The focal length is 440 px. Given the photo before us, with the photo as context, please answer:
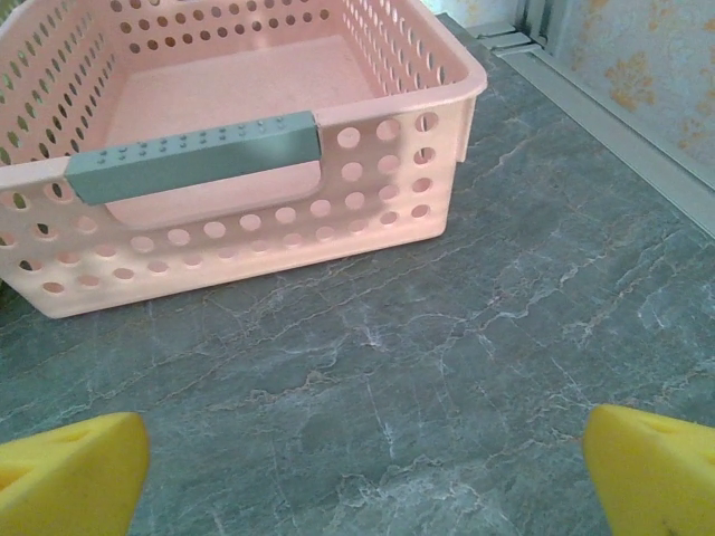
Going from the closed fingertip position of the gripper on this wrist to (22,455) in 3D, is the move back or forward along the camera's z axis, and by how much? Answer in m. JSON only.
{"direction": "back", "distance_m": 0.020}

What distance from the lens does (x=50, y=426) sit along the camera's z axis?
16.7 centimetres

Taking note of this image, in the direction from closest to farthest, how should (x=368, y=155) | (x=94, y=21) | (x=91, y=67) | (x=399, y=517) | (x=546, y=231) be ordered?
1. (x=399, y=517)
2. (x=368, y=155)
3. (x=546, y=231)
4. (x=91, y=67)
5. (x=94, y=21)

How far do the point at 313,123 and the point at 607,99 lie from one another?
0.978ft

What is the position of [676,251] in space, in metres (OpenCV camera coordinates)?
(0.147, -0.006, 0.202)

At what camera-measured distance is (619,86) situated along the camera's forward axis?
0.370 meters

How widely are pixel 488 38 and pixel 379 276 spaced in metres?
0.332

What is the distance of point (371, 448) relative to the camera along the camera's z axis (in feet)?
0.503

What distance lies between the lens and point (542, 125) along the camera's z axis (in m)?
0.279

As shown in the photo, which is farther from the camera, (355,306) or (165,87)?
(165,87)

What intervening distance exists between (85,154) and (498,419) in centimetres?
16.6

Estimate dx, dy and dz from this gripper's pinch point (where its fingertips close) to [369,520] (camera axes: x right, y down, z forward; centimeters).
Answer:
(0.2, 4.7, 4.5)

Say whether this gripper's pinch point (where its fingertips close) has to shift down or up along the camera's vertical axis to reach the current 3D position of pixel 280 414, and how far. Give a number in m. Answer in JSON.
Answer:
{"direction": "down", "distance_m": 0.021}

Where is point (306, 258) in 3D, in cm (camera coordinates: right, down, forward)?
(-2.6, -0.3, 20.4)

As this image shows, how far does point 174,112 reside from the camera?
316 mm

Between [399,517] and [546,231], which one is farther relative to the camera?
[546,231]

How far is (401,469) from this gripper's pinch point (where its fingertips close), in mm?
66

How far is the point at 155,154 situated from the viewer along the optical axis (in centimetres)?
13.7

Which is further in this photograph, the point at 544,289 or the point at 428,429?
the point at 544,289

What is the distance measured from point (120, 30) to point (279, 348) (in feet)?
1.052

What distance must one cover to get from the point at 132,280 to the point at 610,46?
16.21 inches

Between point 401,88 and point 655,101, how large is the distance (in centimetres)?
23.1

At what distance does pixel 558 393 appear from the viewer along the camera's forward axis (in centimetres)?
16.1

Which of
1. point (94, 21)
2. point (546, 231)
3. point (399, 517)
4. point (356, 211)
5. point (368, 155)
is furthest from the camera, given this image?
point (94, 21)

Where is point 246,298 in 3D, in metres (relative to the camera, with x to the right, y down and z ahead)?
(-0.054, 0.016, 0.202)

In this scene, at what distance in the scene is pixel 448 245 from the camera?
21.5 cm

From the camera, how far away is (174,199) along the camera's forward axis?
0.816 feet
